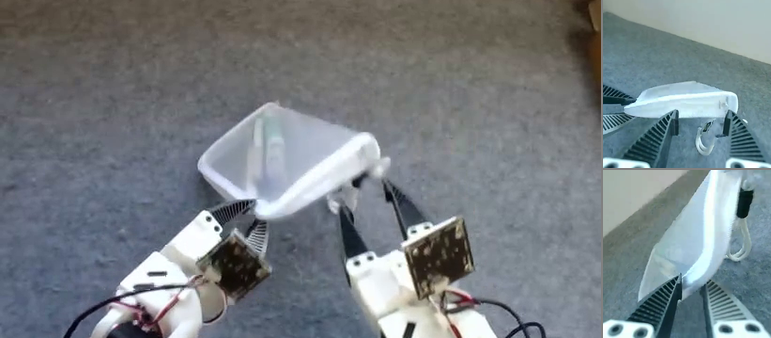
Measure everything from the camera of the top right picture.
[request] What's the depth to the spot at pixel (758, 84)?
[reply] 41.0 cm
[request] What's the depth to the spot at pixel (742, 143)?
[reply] 9.1 cm
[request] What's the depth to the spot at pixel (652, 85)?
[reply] 38.4 cm
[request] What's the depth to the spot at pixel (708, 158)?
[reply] 26.5 cm
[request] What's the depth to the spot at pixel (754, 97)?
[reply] 37.7 cm
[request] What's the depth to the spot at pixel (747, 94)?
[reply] 38.1 cm
